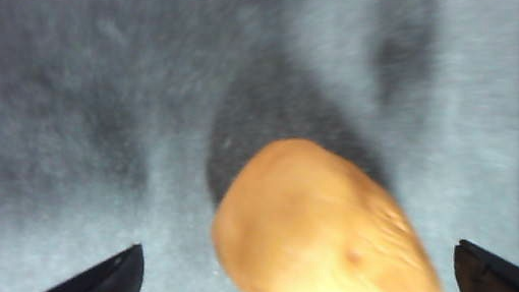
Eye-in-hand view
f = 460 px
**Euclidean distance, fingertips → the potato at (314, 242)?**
That's about 8 millimetres.

